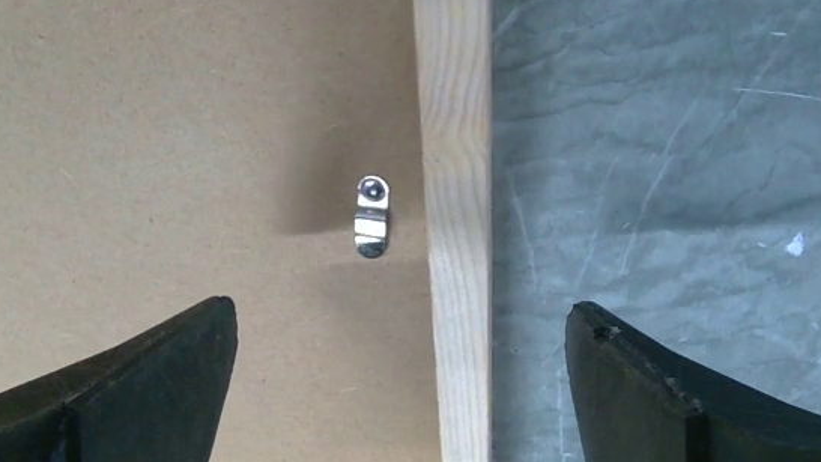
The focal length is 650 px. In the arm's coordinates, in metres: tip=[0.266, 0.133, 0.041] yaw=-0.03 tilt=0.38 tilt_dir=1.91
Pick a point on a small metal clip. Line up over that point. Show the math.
Small metal clip: at (372, 190)
Where the gripper would land: (417, 256)
Error right in the picture: about -0.011 m
Error up in the picture: about 0.019 m
Picture right, in the arm's axes = (cos(yaw), sin(yaw)) = (cos(-0.03), sin(-0.03)) = (1.000, -0.030)
Picture up, in the arm's axes = (-sin(yaw), cos(yaw)) = (0.030, 1.000)
Move = error right * picture right + error up * picture up = -0.011 * (1.000, -0.030) + 0.019 * (0.030, 1.000) = (-0.010, 0.019) m
New position = tip + move = (0.266, 0.133) + (-0.010, 0.019) = (0.256, 0.152) m
Distance to move = sqrt((-0.010)^2 + 0.019^2) = 0.021 m
Lined up to begin with (within 0.02 m)? 0.021 >= 0.02, so no
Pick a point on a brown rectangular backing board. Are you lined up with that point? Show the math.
Brown rectangular backing board: at (96, 91)
Where the gripper would land: (417, 256)
Error right in the picture: about -0.079 m
Error up in the picture: about 0.042 m
Picture right, in the arm's axes = (cos(yaw), sin(yaw)) = (cos(-0.03), sin(-0.03)) = (1.000, -0.030)
Picture up, in the arm's axes = (-sin(yaw), cos(yaw)) = (0.030, 1.000)
Move = error right * picture right + error up * picture up = -0.079 * (1.000, -0.030) + 0.042 * (0.030, 1.000) = (-0.078, 0.044) m
New position = tip + move = (0.266, 0.133) + (-0.078, 0.044) = (0.188, 0.177) m
Distance to move = sqrt((-0.078)^2 + 0.044^2) = 0.090 m
Lined up (within 0.02 m)? 0.090 >= 0.02, so no
